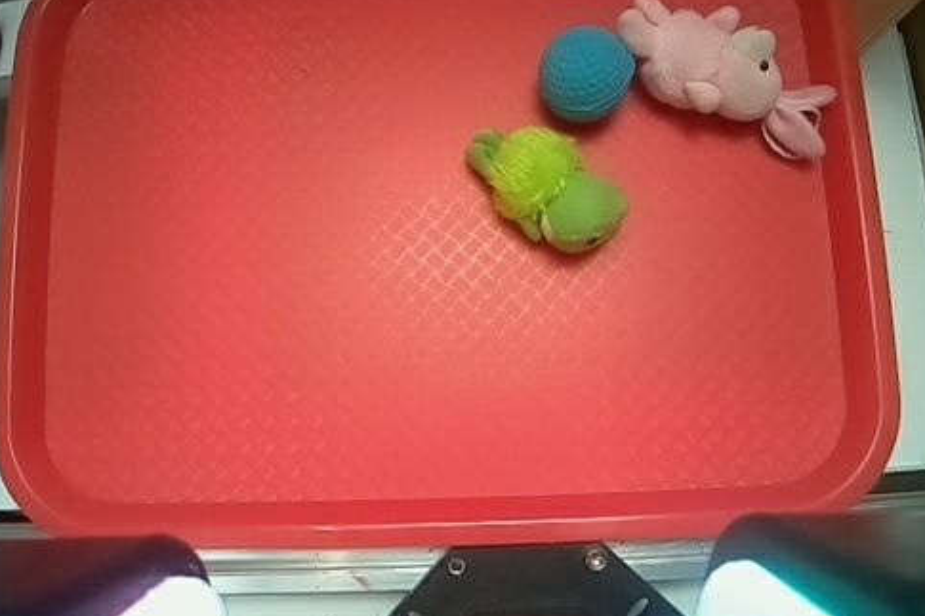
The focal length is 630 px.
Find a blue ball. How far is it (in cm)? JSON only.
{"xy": [586, 71], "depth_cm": 27.0}
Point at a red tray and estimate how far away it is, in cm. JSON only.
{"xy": [437, 475], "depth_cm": 28.6}
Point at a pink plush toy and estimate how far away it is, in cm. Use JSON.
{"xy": [712, 67], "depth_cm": 27.2}
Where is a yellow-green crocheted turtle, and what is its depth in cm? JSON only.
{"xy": [550, 187], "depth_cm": 26.9}
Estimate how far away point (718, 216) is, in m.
0.293
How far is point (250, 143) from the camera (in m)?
0.306
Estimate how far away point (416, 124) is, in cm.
30.3
